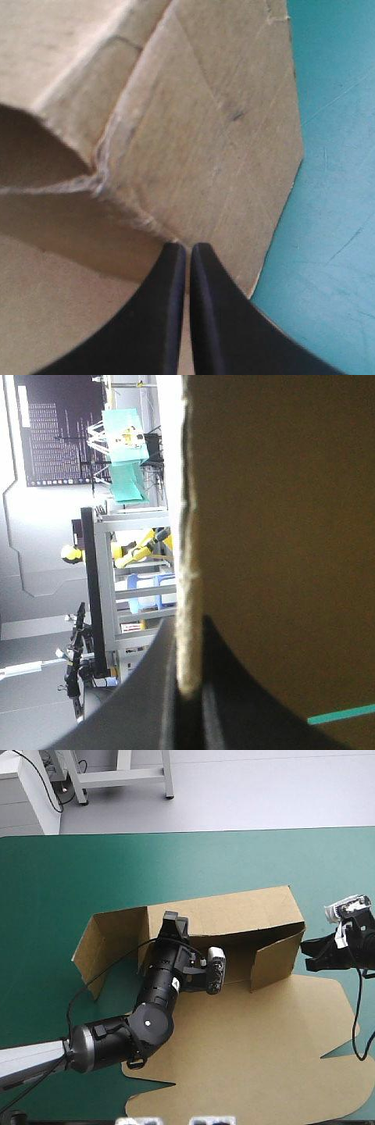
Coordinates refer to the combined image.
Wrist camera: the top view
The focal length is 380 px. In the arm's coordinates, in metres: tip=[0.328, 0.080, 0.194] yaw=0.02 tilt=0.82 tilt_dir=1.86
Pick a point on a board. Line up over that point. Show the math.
Board: pixel (191, 140)
Where the gripper would land: (240, 305)
Offset right in the image ≈ 0.007 m (measured parallel to the ground, though from here the point appears left of the landing spot)
Offset up in the image ≈ 0.036 m
Image right, in the arm's axes = (cos(yaw), sin(yaw)) = (cos(0.02), sin(0.02)) = (1.000, 0.020)
Image up, in the arm's axes = (-sin(yaw), cos(yaw)) = (-0.020, 1.000)
Move = offset right · image right + offset up · image up = 0.007 · (1.000, 0.020) + 0.036 · (-0.020, 1.000) = (0.006, 0.036) m
Target = tip + move = (0.328, 0.080) + (0.006, 0.036) = (0.334, 0.116) m
Distance to move = √(0.006² + 0.036²) = 0.036 m
Lined up to begin with (within 0.02 m)? 0.036 ≥ 0.02, so no
